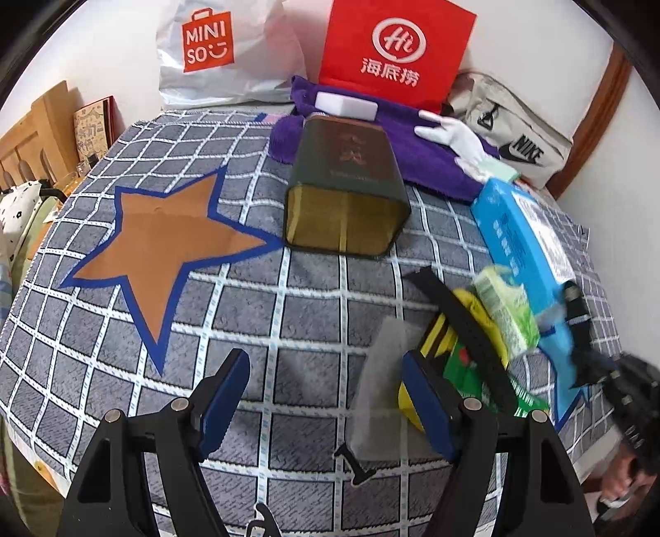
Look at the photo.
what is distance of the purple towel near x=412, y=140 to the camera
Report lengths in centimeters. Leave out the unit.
32.5
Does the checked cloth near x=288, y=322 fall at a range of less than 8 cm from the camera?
no
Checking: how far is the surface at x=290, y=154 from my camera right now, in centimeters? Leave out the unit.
23.5
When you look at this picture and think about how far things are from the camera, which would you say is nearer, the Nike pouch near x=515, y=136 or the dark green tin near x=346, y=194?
dark green tin
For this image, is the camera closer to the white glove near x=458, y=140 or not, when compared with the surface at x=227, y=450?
no
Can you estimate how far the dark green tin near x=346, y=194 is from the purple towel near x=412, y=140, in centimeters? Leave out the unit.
27.5
